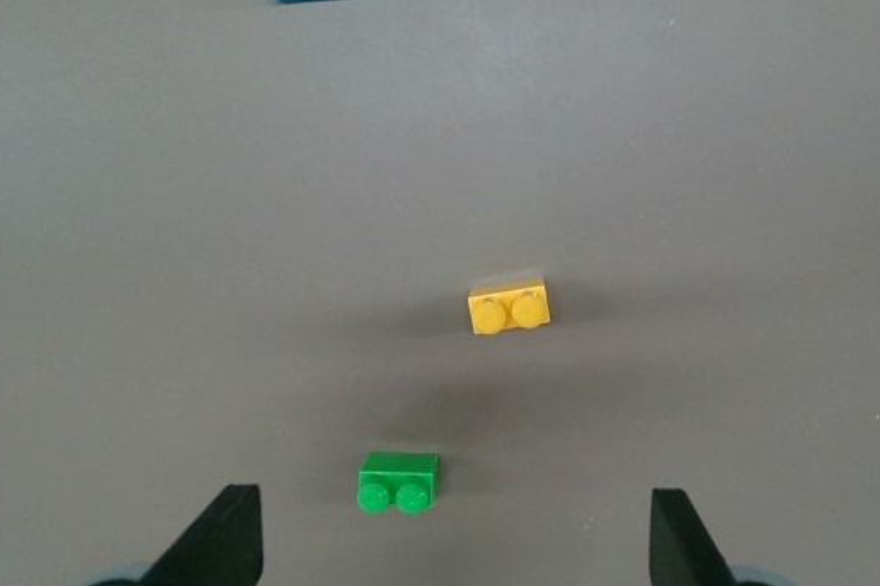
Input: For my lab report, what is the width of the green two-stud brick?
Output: Around 2.6 in.
